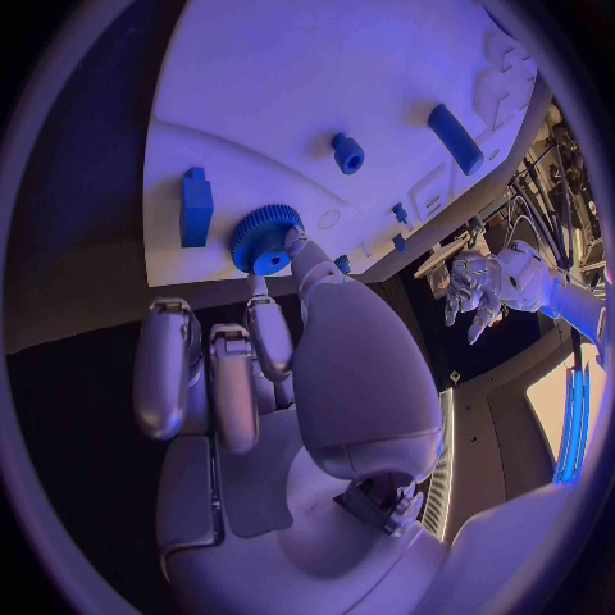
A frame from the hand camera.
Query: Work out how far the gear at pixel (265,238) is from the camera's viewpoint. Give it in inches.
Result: 4.5 inches, roughly.
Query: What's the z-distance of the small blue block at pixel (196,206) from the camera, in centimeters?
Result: It's 5.6 centimeters away.
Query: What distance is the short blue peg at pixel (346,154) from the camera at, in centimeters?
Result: 6.5 centimeters from the camera.
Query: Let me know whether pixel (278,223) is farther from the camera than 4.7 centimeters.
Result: yep
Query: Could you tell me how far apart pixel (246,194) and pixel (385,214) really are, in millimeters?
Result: Close to 168 millimeters.
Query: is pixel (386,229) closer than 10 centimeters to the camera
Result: nope
